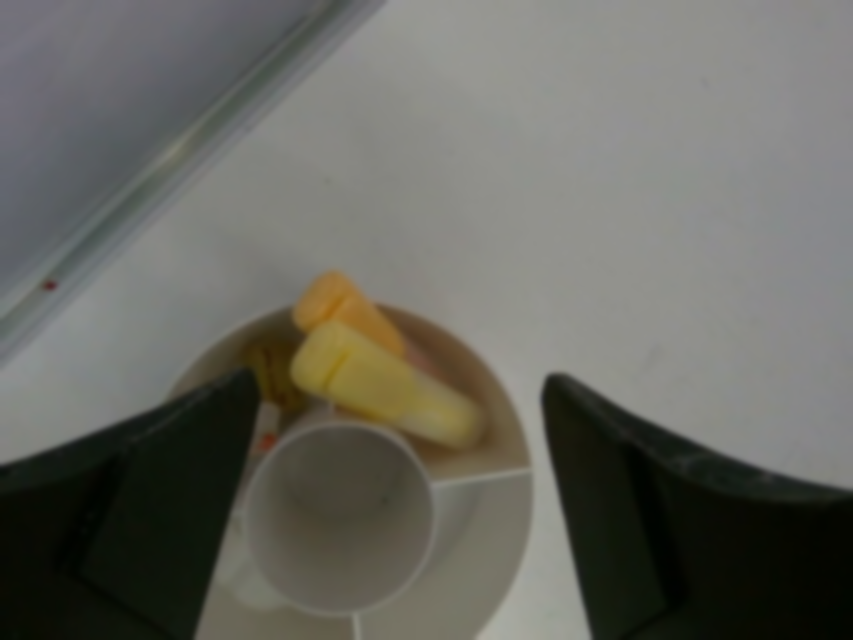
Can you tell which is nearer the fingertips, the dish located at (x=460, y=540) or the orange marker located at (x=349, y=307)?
The orange marker

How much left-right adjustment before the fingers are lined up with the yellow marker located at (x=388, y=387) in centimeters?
Left 0.4 centimeters

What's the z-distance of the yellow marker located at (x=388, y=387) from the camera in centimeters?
17.7 centimeters

